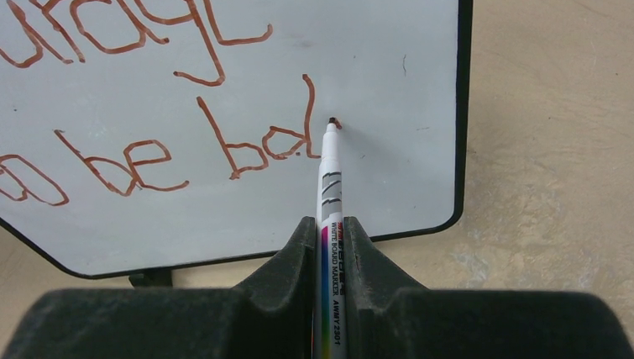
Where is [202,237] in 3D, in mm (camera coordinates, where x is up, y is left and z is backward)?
(-41, 79, -257)

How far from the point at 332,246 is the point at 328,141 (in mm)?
62

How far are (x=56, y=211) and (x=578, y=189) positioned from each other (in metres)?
0.37

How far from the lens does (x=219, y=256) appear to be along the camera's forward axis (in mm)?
273

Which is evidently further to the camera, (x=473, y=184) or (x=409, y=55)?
(x=473, y=184)

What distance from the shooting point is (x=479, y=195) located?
278 mm

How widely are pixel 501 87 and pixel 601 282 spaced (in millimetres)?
166

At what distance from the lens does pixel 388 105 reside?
184 millimetres

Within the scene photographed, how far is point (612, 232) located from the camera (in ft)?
0.84

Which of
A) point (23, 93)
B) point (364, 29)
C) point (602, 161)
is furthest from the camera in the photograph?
point (602, 161)

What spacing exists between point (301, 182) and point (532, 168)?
185 mm

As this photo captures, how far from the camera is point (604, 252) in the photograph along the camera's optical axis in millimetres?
256

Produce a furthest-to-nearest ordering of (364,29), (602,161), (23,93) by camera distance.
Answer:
(602,161) → (23,93) → (364,29)

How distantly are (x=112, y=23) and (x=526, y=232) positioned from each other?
289mm

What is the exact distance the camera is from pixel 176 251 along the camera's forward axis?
0.880 ft

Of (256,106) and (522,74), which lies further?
(522,74)

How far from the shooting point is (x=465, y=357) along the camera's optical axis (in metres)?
0.03

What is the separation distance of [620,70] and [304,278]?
32.8 cm

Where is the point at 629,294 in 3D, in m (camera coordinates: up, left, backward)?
(-0.083, -0.226, -0.249)

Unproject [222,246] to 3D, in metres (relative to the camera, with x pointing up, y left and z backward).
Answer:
(-0.048, 0.068, -0.265)

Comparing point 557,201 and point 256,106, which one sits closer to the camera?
point 256,106

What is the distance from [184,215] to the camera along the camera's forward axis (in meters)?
0.24

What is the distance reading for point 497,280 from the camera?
0.869ft
